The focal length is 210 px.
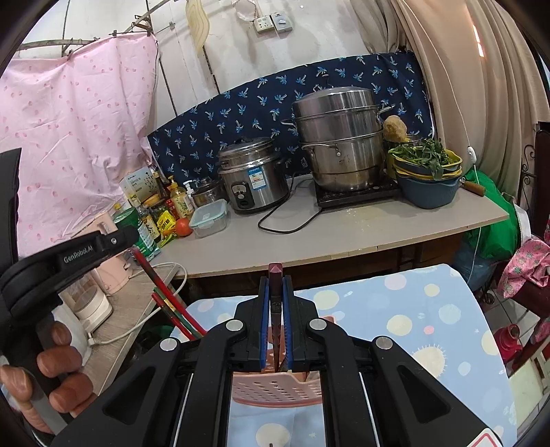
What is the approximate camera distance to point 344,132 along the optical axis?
1.730 feet

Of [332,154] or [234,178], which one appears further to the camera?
[234,178]

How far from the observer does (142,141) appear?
0.920 meters

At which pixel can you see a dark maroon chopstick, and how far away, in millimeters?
(275, 303), 115 millimeters

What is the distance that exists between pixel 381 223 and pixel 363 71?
70.9cm

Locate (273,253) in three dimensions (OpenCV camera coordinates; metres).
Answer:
(-0.009, 0.059, 0.549)

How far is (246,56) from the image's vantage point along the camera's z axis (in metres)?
0.790

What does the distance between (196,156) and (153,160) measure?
0.292m

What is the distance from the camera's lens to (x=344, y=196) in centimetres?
63.1

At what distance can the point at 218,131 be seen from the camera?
91.9 cm

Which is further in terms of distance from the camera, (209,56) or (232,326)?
(209,56)

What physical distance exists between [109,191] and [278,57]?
1.022 m

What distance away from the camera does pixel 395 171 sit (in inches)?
22.02

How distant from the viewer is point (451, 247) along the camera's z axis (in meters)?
0.561

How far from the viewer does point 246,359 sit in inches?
2.51

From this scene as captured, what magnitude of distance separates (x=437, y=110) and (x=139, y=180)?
1.454 m

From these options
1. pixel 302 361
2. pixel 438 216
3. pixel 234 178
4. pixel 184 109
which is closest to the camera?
pixel 302 361

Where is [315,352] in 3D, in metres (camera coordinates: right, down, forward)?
(0.014, 0.043, 0.066)
